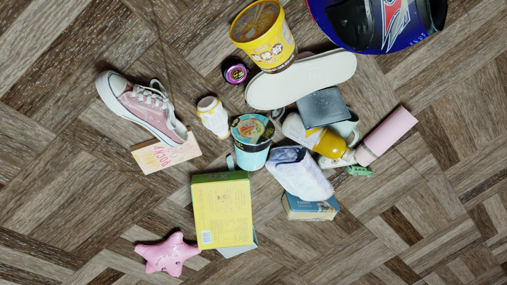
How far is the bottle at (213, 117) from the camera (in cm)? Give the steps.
Opposite edges: (203, 97), (226, 138)
Physical size ≈ 11.0 cm
Size in pixels = sqrt((226 - 203)^2 + (138 - 97)^2) = 47 px
Focal length ≈ 360 px
Depth = focal length * physical size / size in pixels = 360 * 11.0 / 47 = 84.3 cm
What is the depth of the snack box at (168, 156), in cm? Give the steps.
Opposite edges: (136, 162), (196, 140)
Physical size ≈ 16.1 cm
Size in pixels = sqrt((196 - 136)^2 + (162 - 140)^2) = 64 px
Depth = focal length * physical size / size in pixels = 360 * 16.1 / 64 = 90.6 cm
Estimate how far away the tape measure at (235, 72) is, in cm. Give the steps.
Opposite edges: (224, 60), (243, 81)
Physical size ≈ 6.4 cm
Size in pixels = sqrt((243 - 224)^2 + (81 - 60)^2) = 28 px
Depth = focal length * physical size / size in pixels = 360 * 6.4 / 28 = 82.3 cm
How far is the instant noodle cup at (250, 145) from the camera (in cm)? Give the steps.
Opposite edges: (252, 113), (252, 171)
Physical size ≈ 14.7 cm
Size in pixels = 171 - 113 = 58 px
Depth = focal length * physical size / size in pixels = 360 * 14.7 / 58 = 91.2 cm
